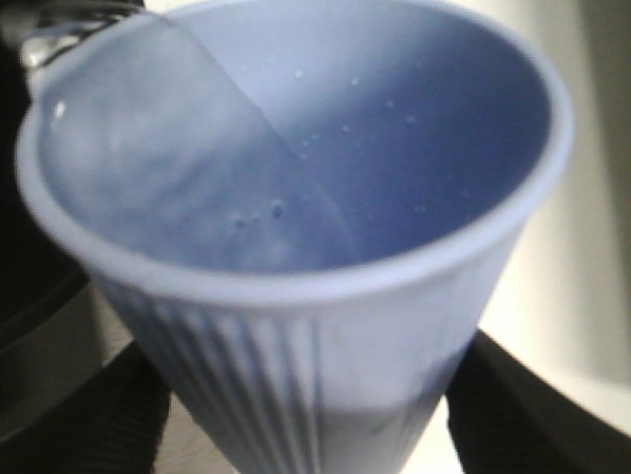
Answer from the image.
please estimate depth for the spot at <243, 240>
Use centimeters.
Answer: 13.2 cm
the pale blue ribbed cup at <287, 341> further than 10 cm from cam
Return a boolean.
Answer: False
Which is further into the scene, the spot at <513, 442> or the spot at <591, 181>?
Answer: The spot at <591, 181>
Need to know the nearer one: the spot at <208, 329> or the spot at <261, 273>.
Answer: The spot at <208, 329>
